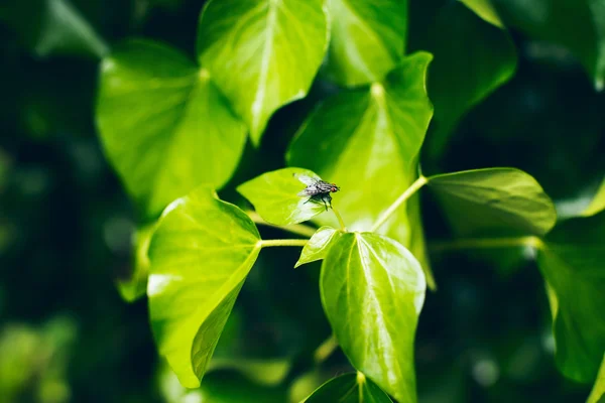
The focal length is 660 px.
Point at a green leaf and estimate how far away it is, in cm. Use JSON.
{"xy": [198, 277], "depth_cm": 12.5}
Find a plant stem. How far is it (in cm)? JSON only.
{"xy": [486, 243], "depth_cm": 15.1}
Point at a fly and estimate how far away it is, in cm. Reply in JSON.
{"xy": [317, 189], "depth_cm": 12.3}
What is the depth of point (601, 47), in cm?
14.3
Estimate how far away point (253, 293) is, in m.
0.200
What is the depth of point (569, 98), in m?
0.169
